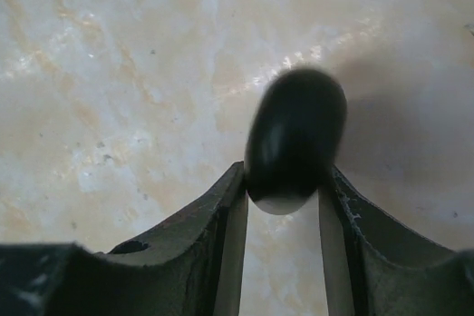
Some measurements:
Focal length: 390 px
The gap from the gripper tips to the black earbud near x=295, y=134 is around 0.030 m.
